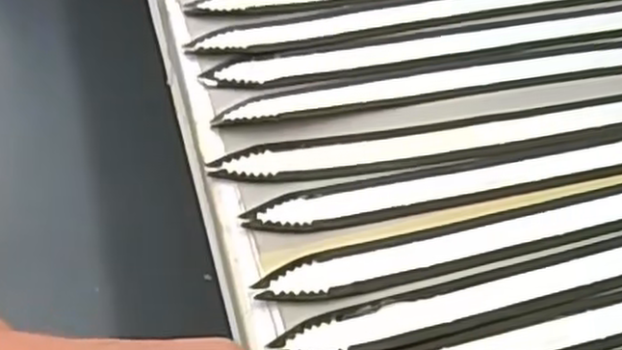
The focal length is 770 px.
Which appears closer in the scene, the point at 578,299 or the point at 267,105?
the point at 578,299

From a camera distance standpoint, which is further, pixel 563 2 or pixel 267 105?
pixel 563 2

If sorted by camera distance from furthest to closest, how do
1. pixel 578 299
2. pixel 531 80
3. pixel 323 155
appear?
1. pixel 531 80
2. pixel 323 155
3. pixel 578 299

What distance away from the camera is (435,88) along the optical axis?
587 mm

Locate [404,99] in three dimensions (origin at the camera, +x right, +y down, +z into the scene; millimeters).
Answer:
(71, -56, 576)

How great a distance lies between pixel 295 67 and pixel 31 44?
1710mm

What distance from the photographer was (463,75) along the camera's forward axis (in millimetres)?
592

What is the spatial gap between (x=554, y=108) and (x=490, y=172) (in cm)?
8.4

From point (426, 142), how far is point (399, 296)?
13.1 cm

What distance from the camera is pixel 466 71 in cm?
59.4

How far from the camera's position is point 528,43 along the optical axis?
2.022 feet

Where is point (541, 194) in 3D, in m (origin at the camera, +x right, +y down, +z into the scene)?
(0.163, 0.013, 0.531)

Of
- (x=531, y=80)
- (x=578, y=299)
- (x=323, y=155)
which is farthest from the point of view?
(x=531, y=80)

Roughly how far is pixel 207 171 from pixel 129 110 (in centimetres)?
163.9

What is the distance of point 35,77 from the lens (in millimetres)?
2136

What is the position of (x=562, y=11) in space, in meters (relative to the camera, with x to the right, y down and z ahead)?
(0.212, -0.137, 0.640)

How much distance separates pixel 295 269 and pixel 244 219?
5.1 cm

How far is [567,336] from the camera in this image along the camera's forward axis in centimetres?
46.4

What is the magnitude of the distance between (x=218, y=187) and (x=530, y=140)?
229 mm

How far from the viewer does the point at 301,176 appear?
20.81 inches

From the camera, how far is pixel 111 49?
2093 millimetres

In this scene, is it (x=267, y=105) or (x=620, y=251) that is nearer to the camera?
(x=620, y=251)

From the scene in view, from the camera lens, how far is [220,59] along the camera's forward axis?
1.927 feet
